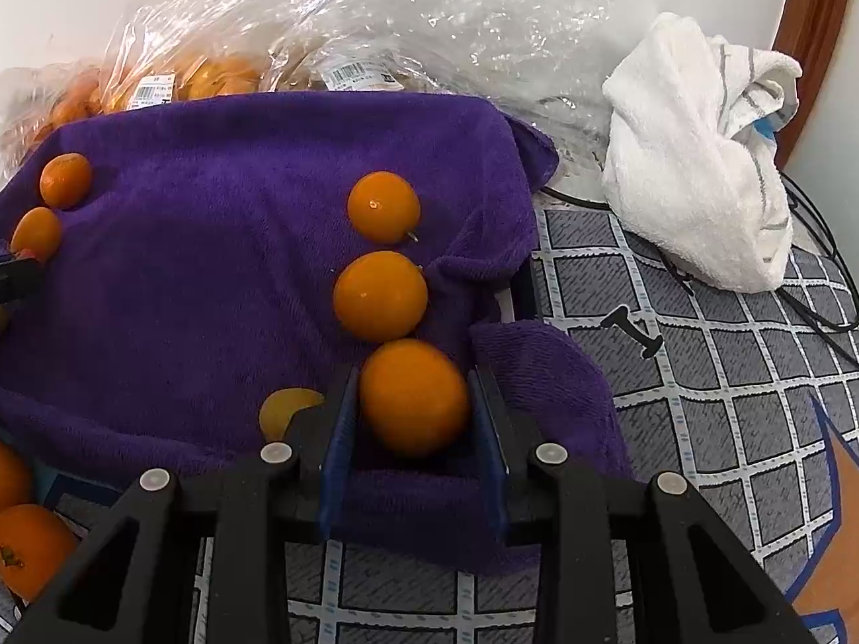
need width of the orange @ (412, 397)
0.031 m or so.
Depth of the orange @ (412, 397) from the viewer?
The orange @ (412, 397) sits about 0.109 m away.
